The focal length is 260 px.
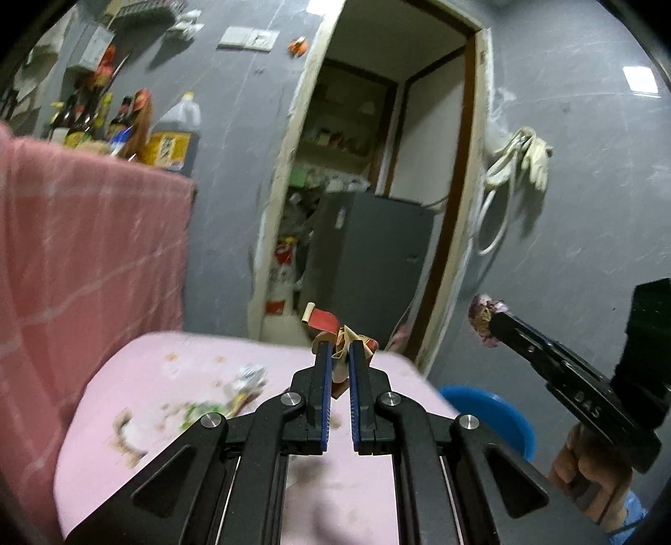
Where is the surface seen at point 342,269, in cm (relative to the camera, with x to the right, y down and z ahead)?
(2.3, -5.9, 117.2)

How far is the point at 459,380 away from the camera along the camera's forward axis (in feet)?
3.126

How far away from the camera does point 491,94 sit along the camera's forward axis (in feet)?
2.404

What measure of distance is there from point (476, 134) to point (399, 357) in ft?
3.094

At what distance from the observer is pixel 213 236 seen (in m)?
0.642

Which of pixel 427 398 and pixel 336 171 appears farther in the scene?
pixel 336 171

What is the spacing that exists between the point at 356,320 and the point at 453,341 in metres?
0.491

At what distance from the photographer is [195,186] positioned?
58.3cm

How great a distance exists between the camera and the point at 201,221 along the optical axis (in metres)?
0.618

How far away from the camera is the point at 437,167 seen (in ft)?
4.260

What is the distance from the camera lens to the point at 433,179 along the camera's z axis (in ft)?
4.391

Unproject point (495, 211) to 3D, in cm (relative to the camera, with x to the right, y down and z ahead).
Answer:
(62.6, -28.0, 85.2)

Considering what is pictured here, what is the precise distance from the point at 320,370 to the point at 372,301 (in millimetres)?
1200

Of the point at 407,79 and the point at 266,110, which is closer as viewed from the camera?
the point at 266,110

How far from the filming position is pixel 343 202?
1.190 meters

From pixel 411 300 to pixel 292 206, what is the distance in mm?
966

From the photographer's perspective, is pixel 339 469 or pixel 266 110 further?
pixel 266 110
